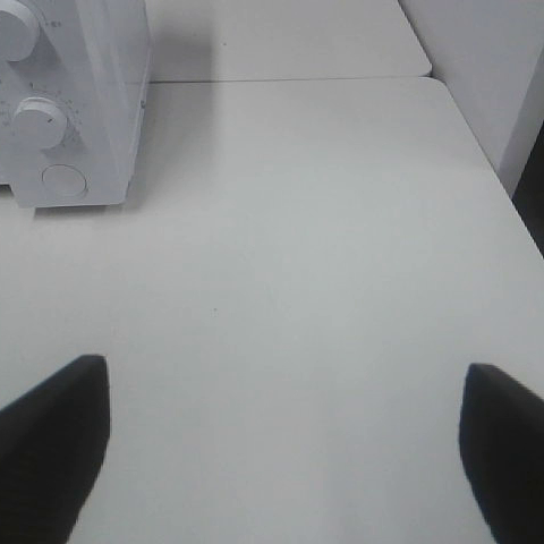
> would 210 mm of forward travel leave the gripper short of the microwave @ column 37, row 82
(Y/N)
Y
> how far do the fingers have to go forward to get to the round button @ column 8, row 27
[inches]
12.1 in
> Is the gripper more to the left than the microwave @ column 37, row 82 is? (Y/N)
N
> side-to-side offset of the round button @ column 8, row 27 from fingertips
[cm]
Left: 18.0 cm
